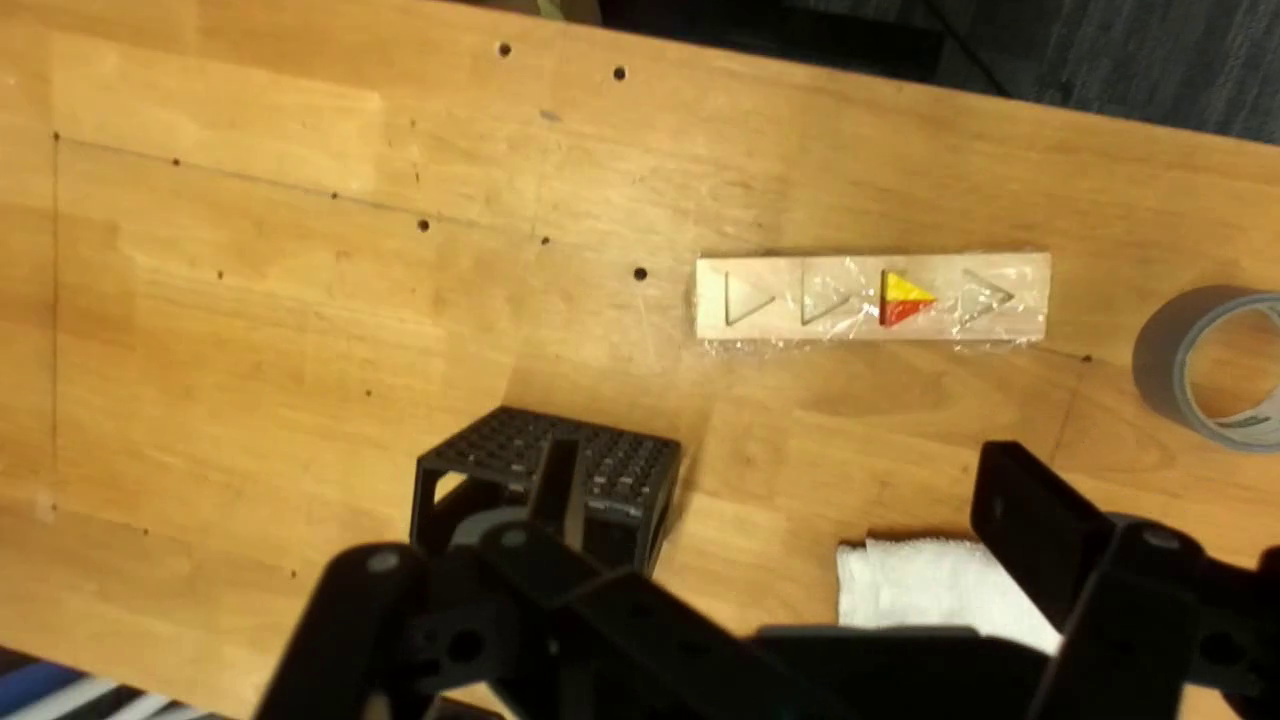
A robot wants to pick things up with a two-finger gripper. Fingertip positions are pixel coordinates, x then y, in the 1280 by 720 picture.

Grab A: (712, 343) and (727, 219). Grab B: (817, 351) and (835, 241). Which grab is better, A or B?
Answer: B

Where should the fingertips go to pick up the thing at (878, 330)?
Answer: [[866, 353], [870, 237]]

